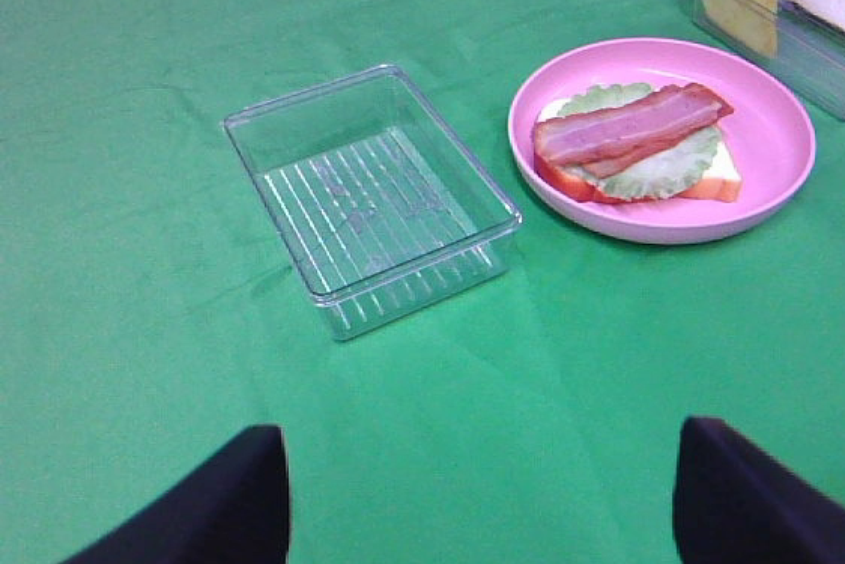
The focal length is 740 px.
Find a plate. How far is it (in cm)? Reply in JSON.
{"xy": [770, 137], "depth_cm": 54.0}
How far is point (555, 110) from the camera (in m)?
0.549
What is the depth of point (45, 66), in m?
0.642
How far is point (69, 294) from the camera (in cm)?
47.4
